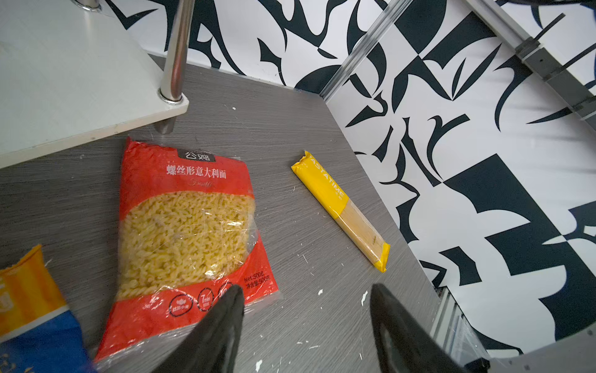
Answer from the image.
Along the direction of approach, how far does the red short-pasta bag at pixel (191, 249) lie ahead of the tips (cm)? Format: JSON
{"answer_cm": 12.0}
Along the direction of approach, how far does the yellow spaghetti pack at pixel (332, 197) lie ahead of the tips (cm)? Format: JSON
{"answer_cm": 34.3}
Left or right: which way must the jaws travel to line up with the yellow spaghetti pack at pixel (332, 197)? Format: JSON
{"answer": "right"}
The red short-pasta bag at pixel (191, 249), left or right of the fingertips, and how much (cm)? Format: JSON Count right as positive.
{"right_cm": -13.1}
